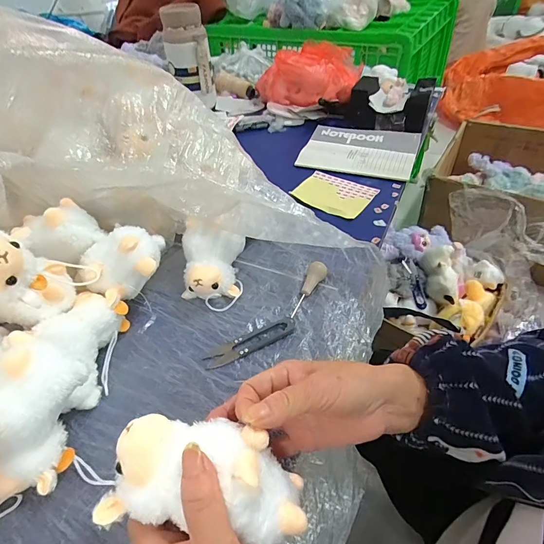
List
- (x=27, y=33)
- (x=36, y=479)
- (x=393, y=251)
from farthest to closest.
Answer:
1. (x=393, y=251)
2. (x=27, y=33)
3. (x=36, y=479)

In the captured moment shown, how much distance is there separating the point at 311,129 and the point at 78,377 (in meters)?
0.647

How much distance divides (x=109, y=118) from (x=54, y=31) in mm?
245

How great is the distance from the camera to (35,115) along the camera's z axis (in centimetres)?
39.3

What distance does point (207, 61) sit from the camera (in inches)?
30.40

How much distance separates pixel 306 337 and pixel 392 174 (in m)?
0.363

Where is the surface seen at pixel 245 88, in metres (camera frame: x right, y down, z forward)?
(-0.064, -0.447, 0.890)

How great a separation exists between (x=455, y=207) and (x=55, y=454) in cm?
94.4

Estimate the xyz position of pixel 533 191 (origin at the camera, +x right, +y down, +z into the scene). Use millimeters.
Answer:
(845, -261, 1185)

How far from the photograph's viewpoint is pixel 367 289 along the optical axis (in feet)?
1.401

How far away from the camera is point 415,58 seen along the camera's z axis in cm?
101.7

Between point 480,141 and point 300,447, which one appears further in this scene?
point 480,141

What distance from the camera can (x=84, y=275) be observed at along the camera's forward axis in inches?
15.03

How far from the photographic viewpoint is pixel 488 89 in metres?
2.003

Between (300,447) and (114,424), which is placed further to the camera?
(114,424)

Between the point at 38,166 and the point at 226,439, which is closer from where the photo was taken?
the point at 226,439

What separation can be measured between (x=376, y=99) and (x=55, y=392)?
0.739 m

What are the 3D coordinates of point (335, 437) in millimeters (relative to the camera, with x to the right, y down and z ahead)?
(49, 126, 279)

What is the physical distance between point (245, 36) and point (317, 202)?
0.721 metres

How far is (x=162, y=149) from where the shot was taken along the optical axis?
17.00 inches

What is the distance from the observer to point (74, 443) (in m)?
0.323

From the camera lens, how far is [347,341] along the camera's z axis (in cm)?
38.7

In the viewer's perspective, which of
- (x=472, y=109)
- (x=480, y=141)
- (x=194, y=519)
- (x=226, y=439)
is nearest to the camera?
(x=194, y=519)
